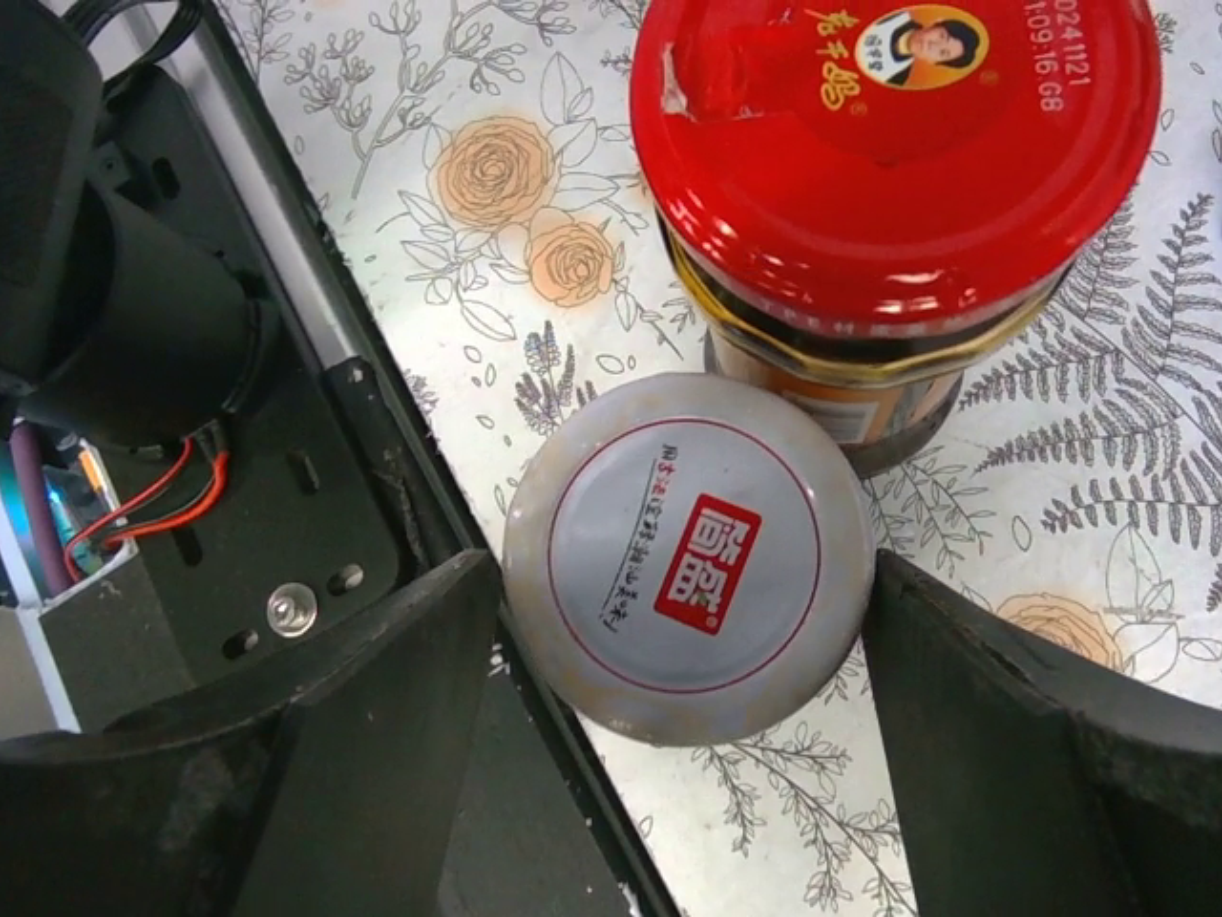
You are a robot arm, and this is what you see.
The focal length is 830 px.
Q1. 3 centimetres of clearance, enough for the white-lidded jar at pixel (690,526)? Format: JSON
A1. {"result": false}

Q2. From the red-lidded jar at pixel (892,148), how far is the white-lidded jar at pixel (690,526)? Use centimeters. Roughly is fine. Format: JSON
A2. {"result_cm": 6}

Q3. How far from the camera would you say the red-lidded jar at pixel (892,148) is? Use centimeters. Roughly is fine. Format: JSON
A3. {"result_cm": 10}

